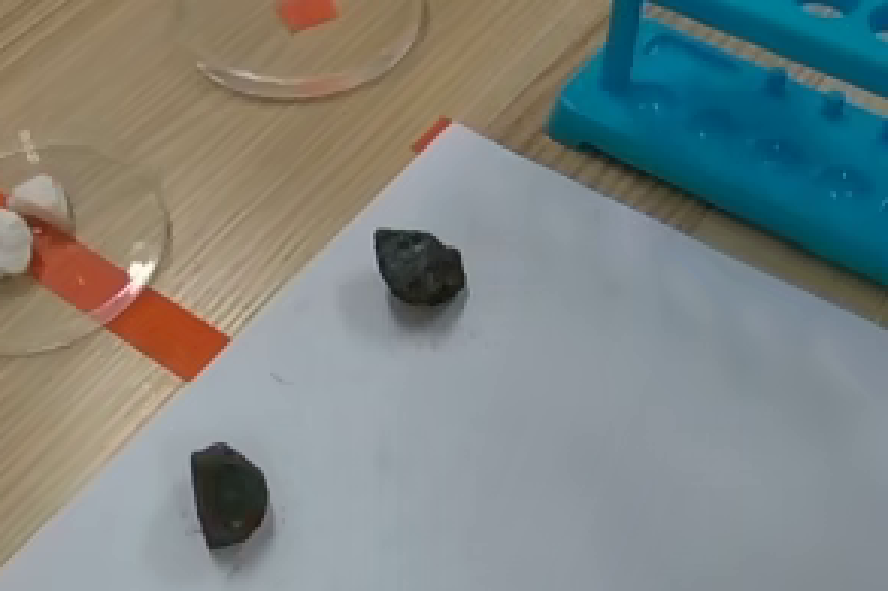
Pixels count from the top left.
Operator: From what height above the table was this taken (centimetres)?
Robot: About 29.4 centimetres
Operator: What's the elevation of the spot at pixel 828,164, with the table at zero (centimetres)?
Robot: About 1.6 centimetres
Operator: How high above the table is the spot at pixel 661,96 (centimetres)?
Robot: About 1.7 centimetres
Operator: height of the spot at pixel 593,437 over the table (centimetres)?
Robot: About 0.0 centimetres
